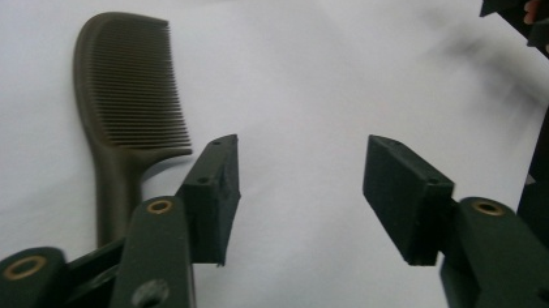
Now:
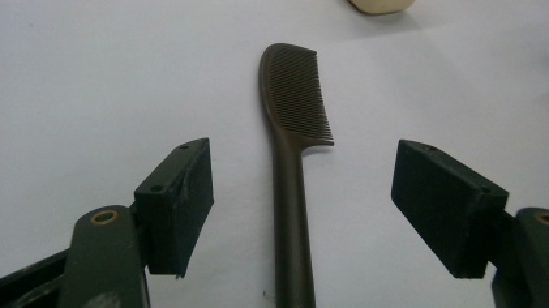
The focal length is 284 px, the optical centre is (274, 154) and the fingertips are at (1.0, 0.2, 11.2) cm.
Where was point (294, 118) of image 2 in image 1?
[129, 124]
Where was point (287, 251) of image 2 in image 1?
out of view
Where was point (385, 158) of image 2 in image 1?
[264, 156]
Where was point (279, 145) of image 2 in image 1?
[104, 172]
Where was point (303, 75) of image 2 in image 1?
[146, 57]
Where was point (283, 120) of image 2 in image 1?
[112, 131]
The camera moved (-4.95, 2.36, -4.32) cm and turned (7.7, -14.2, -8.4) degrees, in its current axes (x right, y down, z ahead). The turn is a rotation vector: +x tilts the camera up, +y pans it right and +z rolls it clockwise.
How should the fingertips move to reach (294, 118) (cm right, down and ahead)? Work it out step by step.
Same point in image 1: (129, 124)
Lens distortion: small
Without the rotation = (129, 124) rotated by (-7.7, 14.2, 8.4) degrees = (212, 149)
Shift in x = 212 − 294 = -82 px
Pixels from centre = 212 − 274 = -62 px
Depth = (focal length × move right − pixels from centre × move ahead) ÷ shift = (284 × (-4.95) − (-62) × (-4.32)) ÷ (-82) = (-1405.8 − 267.84) ÷ (-82) = -1673.64 ÷ (-82) = 20.4 cm
Right of the camera = (x − centre x) × depth ÷ focal length = (294 − 274) × 20.4 ÷ 284 = 1.4 cm
Down from the camera = (y − centre y) × depth ÷ focal length = (118 − 154) × 20.4 ÷ 284 = -2.6 cm
From the fingertips = (right, down, depth) − fingertips = (1.4, -2.6, 20.4) − (1.0, 0.2, 11.2) = (0.4, -2.8, 9.2) cm
Between the fingers? no
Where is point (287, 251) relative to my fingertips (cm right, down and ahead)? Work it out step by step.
Same point in image 1: out of view, so can't triangulate
Depth ≈ 15.2 cm
Right of the camera = (x − centre x) × depth ÷ focal length = (287 − 274) × 15.2 ÷ 284 = 0.7 cm
Down from the camera = (y − centre y) × depth ÷ focal length = (251 − 154) × 15.2 ÷ 284 = 5.2 cm
From the fingertips = (right, down, depth) − fingertips = (0.7, 5.2, 15.2) − (1.0, 0.2, 11.2) = (-0.3, 5.0, 4.0) cm
Between the fingers? no
